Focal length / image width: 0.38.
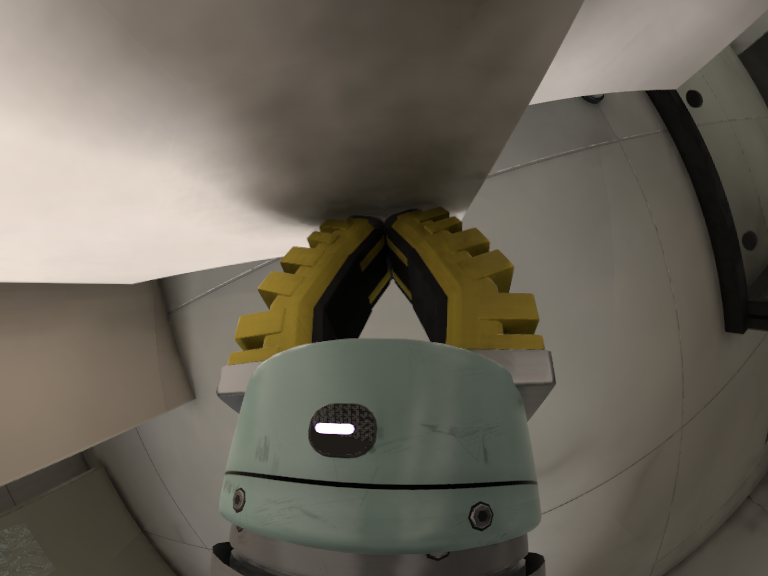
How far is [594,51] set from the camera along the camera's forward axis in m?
0.114

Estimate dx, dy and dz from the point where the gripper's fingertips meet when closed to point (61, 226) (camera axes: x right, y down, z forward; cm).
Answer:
(-11.4, -0.9, -6.3)

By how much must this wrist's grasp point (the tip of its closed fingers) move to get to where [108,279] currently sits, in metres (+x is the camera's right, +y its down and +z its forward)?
(-0.241, 0.005, 0.057)

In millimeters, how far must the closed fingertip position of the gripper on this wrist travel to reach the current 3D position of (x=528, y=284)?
230

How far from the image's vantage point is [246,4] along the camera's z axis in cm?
1.9

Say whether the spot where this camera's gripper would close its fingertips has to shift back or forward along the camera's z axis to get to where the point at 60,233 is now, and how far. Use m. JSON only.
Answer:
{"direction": "back", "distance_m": 0.058}

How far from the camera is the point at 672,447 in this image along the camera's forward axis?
25.2 cm

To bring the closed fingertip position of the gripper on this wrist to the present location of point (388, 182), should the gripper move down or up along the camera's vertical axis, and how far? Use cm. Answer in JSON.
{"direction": "up", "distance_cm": 2.0}

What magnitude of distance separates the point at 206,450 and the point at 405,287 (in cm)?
43.4

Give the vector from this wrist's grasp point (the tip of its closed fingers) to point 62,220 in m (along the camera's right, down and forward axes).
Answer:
(-0.107, -0.010, -0.066)

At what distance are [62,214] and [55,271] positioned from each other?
0.128m

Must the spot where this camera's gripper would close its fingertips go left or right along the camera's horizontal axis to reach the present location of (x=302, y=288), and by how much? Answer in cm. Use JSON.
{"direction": "left", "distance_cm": 2.6}

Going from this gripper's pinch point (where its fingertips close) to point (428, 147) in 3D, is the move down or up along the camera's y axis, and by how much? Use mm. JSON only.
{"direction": "up", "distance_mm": 21}

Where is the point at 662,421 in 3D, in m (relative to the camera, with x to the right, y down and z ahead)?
(0.409, 0.196, 0.258)

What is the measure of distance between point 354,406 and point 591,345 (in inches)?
13.71

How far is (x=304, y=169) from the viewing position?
6.8cm

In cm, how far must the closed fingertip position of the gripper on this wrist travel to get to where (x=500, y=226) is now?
22.1

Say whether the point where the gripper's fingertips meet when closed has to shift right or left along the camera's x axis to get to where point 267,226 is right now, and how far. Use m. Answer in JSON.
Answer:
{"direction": "left", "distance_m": 0.052}

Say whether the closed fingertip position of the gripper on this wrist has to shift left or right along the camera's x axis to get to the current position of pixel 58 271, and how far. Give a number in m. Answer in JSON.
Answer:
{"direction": "left", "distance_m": 0.215}

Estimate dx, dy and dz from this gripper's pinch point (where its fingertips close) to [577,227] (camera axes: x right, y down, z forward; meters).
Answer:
(0.221, -0.057, 0.164)
